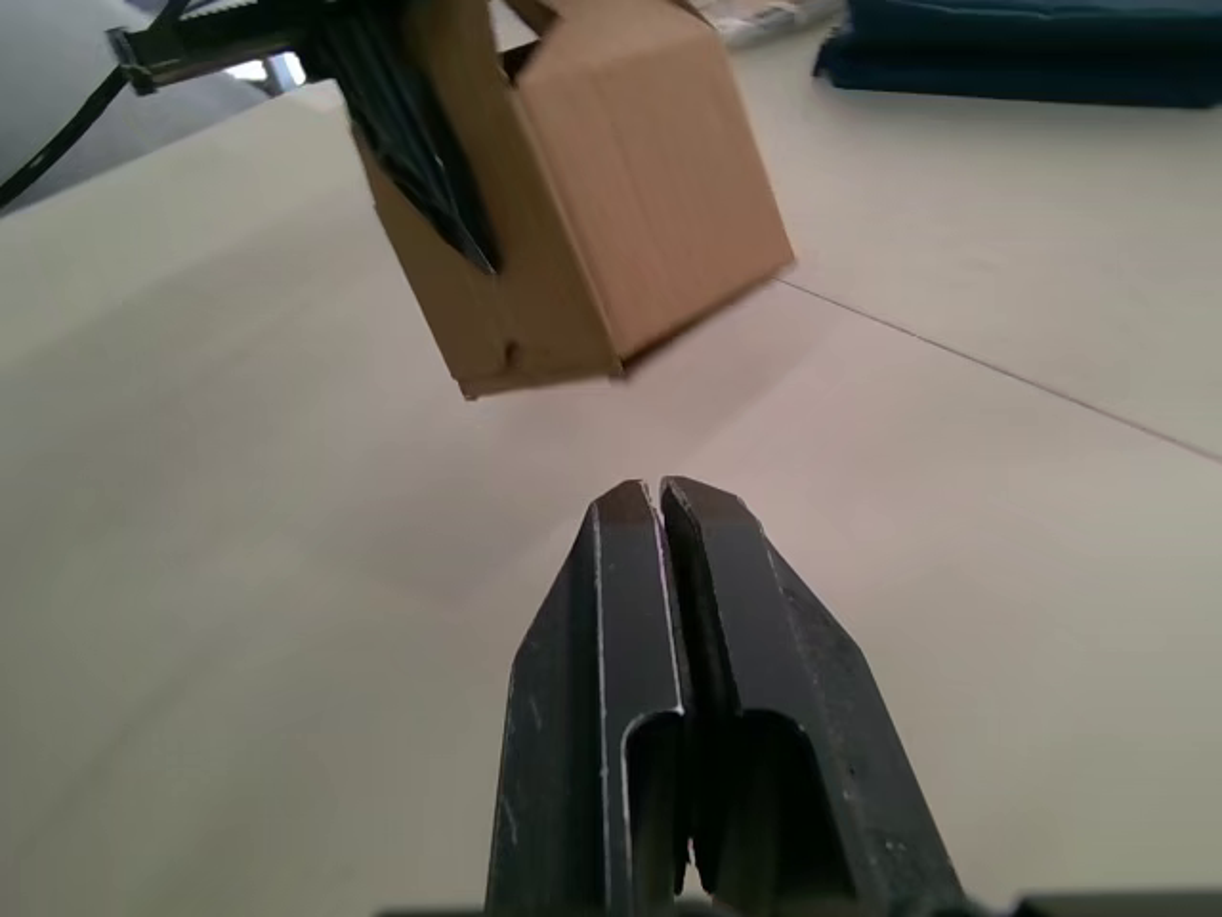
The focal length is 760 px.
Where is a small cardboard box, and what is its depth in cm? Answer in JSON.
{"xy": [604, 134], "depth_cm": 17.2}
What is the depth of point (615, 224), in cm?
17.5
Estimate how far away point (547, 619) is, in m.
0.071
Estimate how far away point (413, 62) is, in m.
0.178
